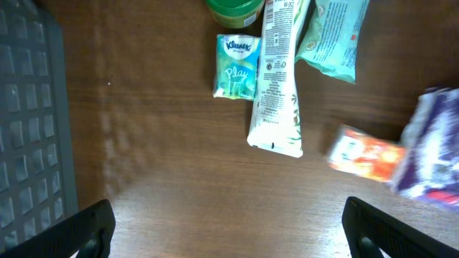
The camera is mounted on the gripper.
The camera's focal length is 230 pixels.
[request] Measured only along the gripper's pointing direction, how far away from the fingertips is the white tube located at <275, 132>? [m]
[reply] 0.177
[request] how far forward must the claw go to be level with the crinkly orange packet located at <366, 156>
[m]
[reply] 0.173
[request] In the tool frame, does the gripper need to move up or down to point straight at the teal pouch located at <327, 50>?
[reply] up
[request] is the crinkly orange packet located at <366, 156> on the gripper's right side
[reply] yes
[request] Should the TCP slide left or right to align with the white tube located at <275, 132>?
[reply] right
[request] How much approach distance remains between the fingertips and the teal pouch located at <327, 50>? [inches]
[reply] 8.0
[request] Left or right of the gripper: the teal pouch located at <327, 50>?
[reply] right
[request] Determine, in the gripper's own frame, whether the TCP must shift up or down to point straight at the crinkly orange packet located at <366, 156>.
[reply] down
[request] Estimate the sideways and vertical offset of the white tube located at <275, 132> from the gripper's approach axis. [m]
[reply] right: 0.053, then down: 0.053
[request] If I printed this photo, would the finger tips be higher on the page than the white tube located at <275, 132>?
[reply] no
